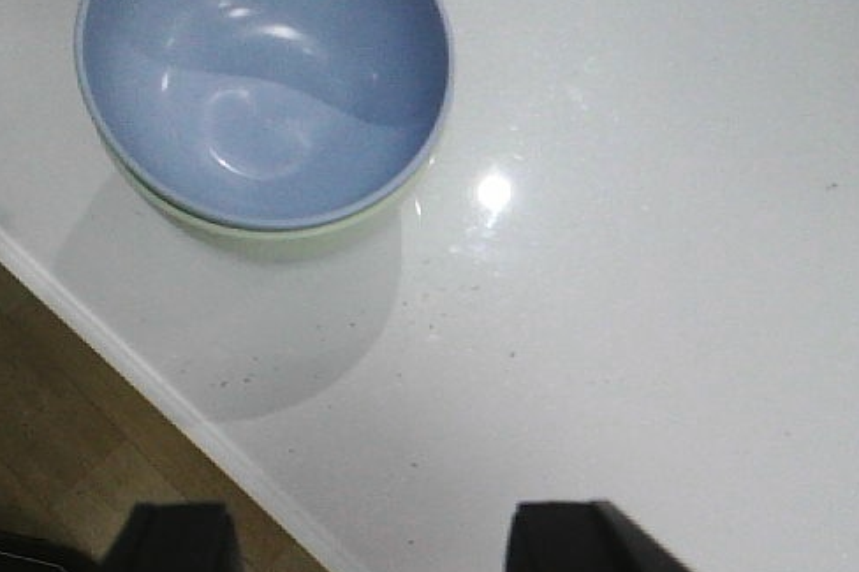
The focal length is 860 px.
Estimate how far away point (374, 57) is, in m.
0.355
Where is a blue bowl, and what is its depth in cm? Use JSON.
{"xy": [263, 73], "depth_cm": 37.2}
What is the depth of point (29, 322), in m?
1.191
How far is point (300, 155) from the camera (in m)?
0.368
